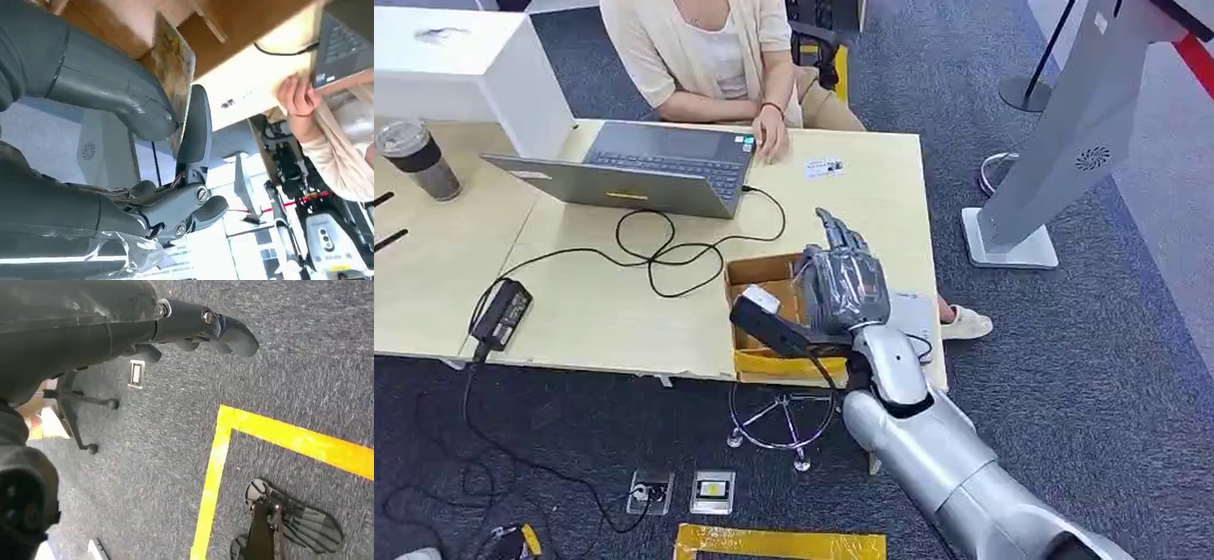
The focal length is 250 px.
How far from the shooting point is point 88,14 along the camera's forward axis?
0.228 m

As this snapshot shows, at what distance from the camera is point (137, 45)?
0.272 m

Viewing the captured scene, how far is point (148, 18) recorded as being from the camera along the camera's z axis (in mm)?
247

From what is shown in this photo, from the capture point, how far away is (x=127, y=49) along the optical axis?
27.4 cm
